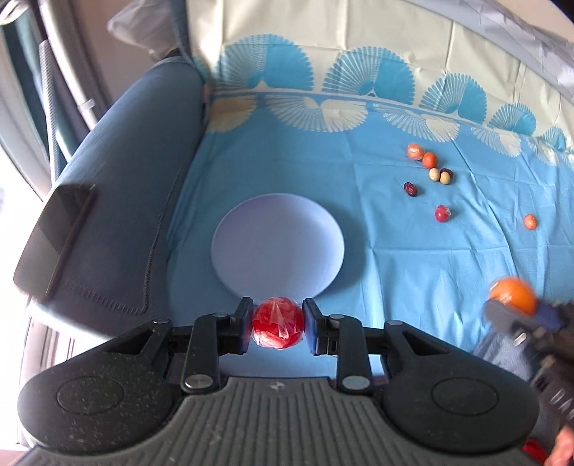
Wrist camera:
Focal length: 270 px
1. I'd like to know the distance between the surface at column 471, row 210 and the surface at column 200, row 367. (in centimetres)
Approx. 59.4 centimetres
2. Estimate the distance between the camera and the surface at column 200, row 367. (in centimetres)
Approx. 6.6 centimetres
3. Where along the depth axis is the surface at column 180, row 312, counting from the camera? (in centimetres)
Approx. 35.3 centimetres
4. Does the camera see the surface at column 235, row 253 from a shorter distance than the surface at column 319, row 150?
Yes
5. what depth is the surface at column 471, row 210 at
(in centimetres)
Approx. 46.1 centimetres
